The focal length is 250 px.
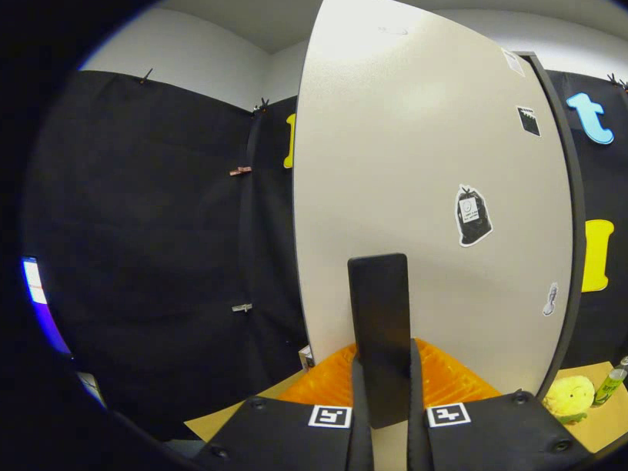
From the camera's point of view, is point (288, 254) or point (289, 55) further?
point (289, 55)

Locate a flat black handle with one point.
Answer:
[378,301]

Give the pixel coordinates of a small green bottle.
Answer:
[612, 383]

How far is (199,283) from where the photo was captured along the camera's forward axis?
95.2cm

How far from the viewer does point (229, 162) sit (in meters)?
1.086

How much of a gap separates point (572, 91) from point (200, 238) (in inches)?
66.43

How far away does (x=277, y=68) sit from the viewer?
1.432 m

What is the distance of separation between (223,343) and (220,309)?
0.174m

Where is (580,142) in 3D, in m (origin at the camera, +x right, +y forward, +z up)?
(0.915, 0.458, 0.410)

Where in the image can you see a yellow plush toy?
(569,397)

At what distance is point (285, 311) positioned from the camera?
3.461 ft

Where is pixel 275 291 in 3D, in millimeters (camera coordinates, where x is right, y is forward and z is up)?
(-174, 1068, -271)

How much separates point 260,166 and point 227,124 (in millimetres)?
318

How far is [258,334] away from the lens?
1.110m

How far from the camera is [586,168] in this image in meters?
0.459

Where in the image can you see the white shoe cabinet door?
(415, 178)

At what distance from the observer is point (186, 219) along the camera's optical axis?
0.941 meters

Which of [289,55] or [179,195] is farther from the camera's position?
[289,55]

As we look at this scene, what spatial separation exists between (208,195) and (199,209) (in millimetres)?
80

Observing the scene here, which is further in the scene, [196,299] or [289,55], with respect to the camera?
[289,55]

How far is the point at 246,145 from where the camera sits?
1.147 metres

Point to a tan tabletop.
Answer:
(607, 424)
